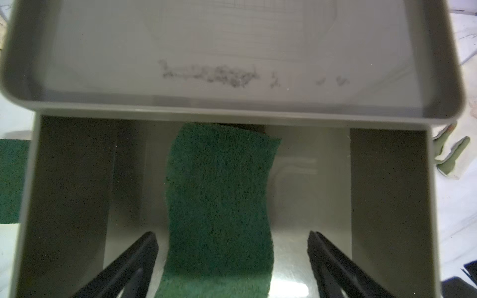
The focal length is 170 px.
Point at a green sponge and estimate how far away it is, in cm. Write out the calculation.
Position in the image: (219, 193)
Edge pixels: (167, 209), (268, 218)
Size in the image = sqrt((268 - 167)**2 + (218 - 209)**2) = 101 px
Physical size ~ 6.4 cm
Distance = focal length * physical size / size in the image = 170 * 6.4 / 101 = 10.8 cm
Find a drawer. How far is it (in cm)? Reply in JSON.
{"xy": [70, 193], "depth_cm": 9.2}
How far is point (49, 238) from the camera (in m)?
0.082
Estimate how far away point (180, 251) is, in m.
0.102
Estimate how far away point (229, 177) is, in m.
0.108
